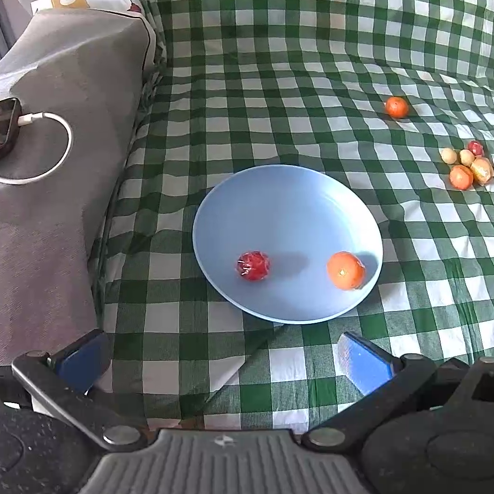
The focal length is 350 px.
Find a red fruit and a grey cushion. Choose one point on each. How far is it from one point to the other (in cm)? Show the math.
Red fruit: pixel (253, 265), depth ≈ 31.9 cm
Grey cushion: pixel (2, 227), depth ≈ 21.5 cm
Offset in the image plane ≈ 18.9 cm
Depth offset = 31.9 - 21.5 = 10.4 cm
Total distance = sqrt(offset in the image plane^2 + depth offset^2) = sqrt(18.9^2 + 10.4^2) = 21.6 cm
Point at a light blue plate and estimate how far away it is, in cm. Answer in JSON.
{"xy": [283, 209], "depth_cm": 38.0}
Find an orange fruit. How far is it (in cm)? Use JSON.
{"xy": [345, 269], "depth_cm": 31.0}
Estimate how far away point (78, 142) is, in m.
0.30
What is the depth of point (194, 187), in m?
0.41
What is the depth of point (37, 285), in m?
0.23
